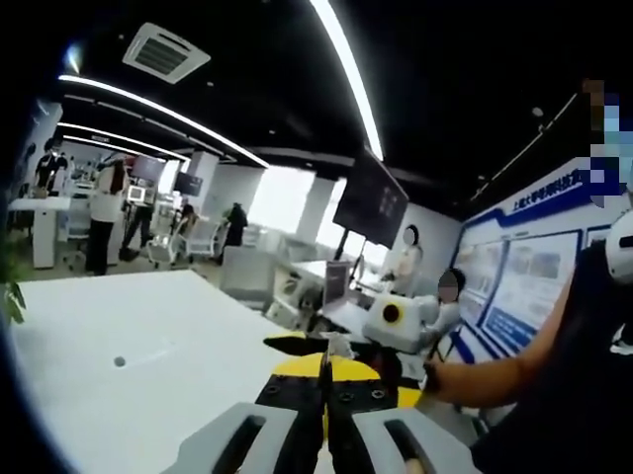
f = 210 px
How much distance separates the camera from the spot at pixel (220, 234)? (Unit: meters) It's roughly 3.51 m from the lens.
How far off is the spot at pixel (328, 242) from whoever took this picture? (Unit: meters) I'd say 4.95 m.
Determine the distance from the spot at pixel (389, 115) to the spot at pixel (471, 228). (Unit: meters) roughly 2.64 m
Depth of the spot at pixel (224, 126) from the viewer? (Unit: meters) It's about 3.50 m away.
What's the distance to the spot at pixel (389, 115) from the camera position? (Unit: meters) 2.17 m.
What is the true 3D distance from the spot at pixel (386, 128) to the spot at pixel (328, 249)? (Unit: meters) I'd say 2.98 m.
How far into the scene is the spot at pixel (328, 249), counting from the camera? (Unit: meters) Roughly 4.85 m.
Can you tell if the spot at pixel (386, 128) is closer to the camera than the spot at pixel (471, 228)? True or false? true
